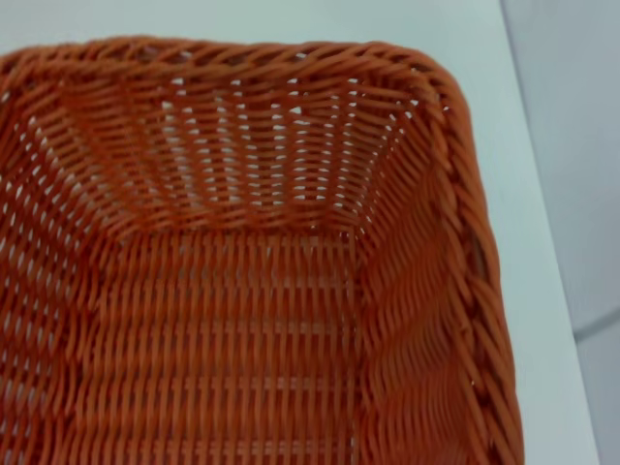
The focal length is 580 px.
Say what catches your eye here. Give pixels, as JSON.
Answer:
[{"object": "orange basket", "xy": [224, 292]}]

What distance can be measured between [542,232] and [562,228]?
0.043ft

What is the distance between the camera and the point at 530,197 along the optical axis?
16.09 inches

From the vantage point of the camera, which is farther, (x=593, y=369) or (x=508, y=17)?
(x=508, y=17)

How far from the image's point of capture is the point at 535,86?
44.6 cm

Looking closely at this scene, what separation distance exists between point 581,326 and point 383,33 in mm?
246

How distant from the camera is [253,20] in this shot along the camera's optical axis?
424 millimetres

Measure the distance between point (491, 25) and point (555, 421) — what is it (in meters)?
0.308

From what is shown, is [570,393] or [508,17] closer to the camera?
[570,393]

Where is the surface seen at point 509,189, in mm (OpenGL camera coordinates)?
(132, 31, -405)

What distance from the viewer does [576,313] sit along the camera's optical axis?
1.196ft

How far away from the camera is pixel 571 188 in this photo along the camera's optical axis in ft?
1.274

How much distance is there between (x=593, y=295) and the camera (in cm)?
35.3

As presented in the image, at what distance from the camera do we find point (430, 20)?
45.9 cm

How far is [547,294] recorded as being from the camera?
0.374m

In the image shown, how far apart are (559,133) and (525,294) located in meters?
0.121

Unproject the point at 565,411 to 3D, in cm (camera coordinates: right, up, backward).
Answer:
(14.3, -10.2, -34.1)
